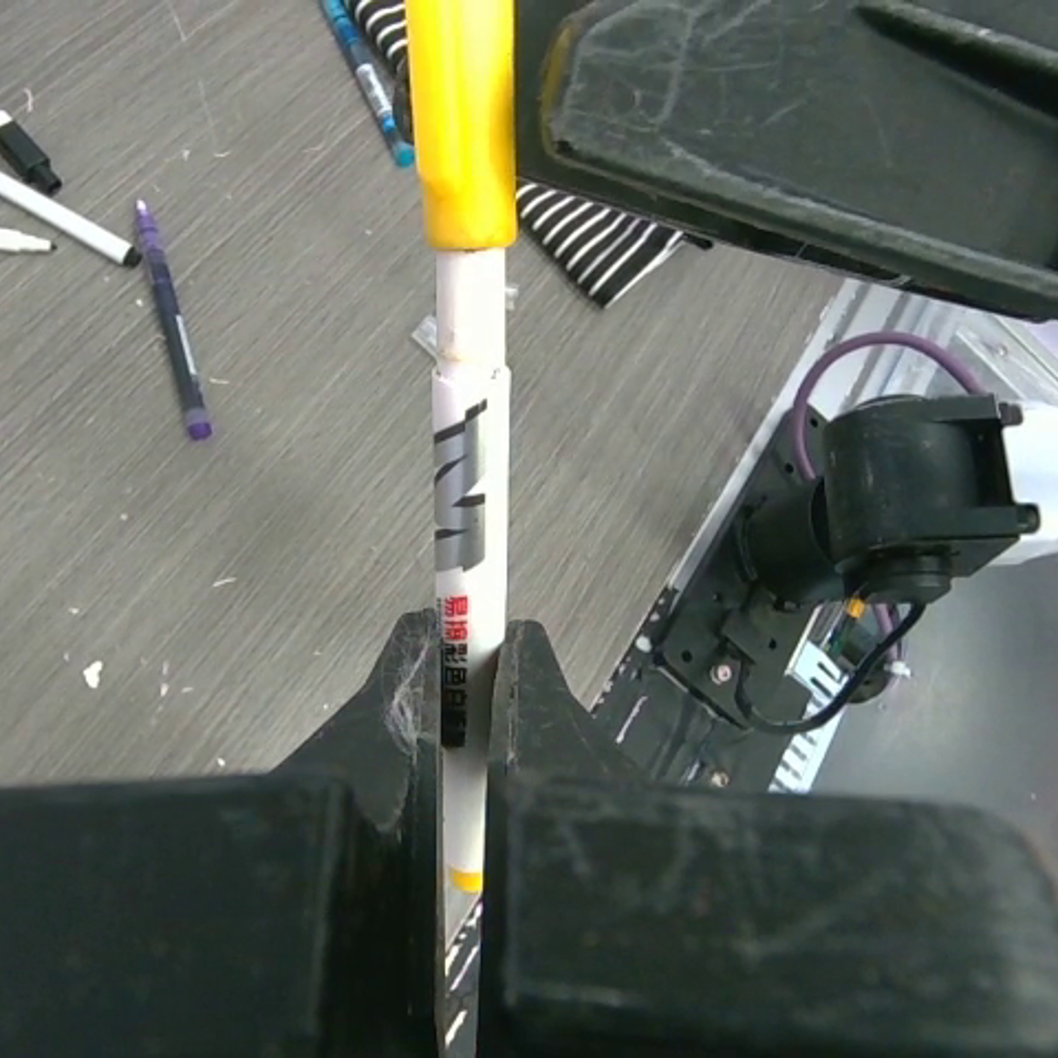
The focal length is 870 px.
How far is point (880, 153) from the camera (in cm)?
9.2
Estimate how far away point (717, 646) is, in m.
0.456
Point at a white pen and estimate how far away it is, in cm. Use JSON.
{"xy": [122, 252], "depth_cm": 39.2}
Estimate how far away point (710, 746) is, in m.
0.445
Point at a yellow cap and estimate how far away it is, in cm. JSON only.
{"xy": [459, 38], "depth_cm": 8.8}
